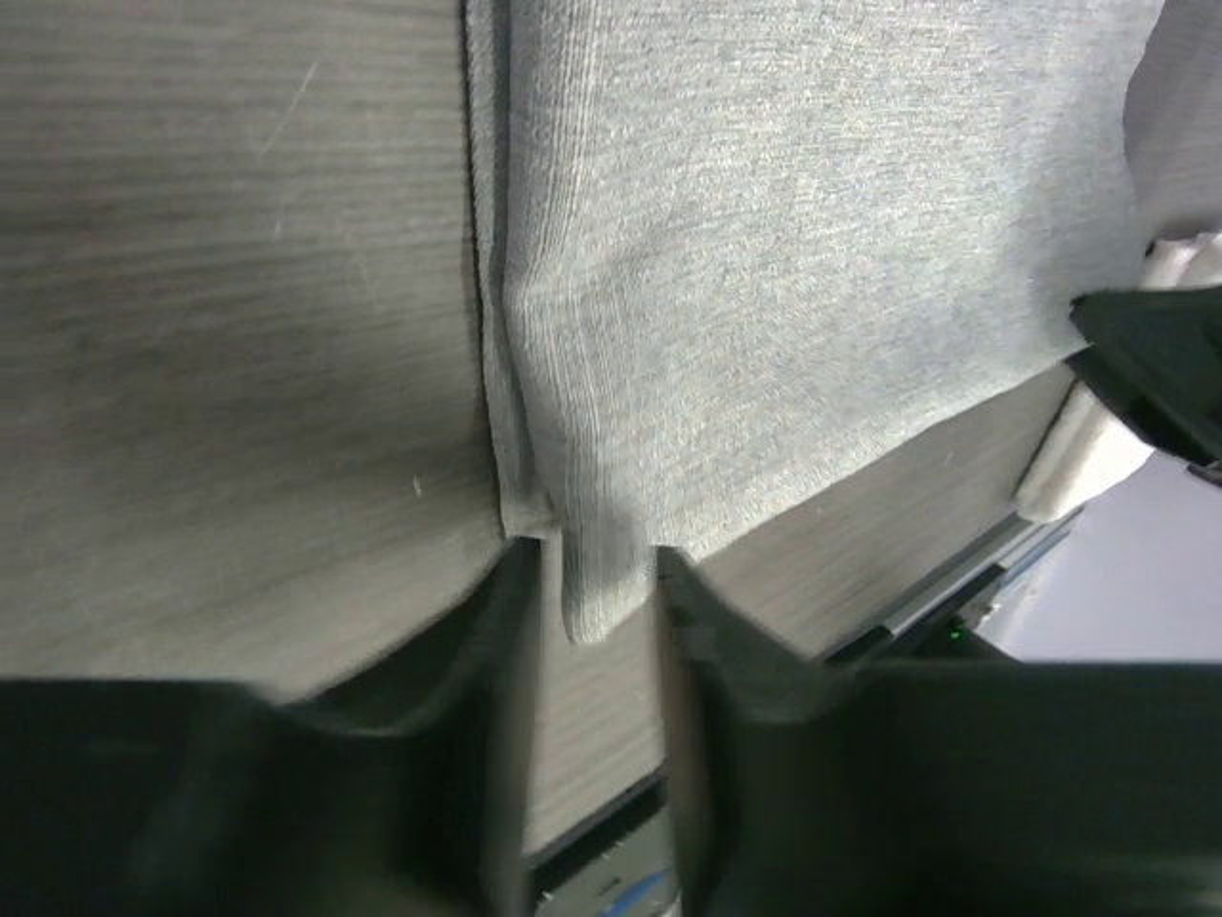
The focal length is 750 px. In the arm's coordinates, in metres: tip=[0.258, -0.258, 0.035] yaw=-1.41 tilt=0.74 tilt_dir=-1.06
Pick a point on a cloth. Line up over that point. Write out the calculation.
Cloth: at (783, 230)
Where the gripper would land: (578, 539)
Offset right in the picture ~ 0.067 m
Offset up in the picture ~ 0.047 m
Picture right, in the arm's axes = (cos(yaw), sin(yaw)) = (cos(-1.41), sin(-1.41)) = (0.160, -0.987)
Picture up, in the arm's axes = (-sin(yaw), cos(yaw)) = (0.987, 0.160)
Move = offset right * picture right + offset up * picture up = 0.067 * (0.160, -0.987) + 0.047 * (0.987, 0.160) = (0.057, -0.059) m
New position = tip + move = (0.258, -0.258) + (0.057, -0.059) = (0.315, -0.317) m
Distance to move = sqrt(0.057**2 + (-0.059)**2) = 0.082 m
Already lined up (within 0.02 m)? 0.082 >= 0.02, so no
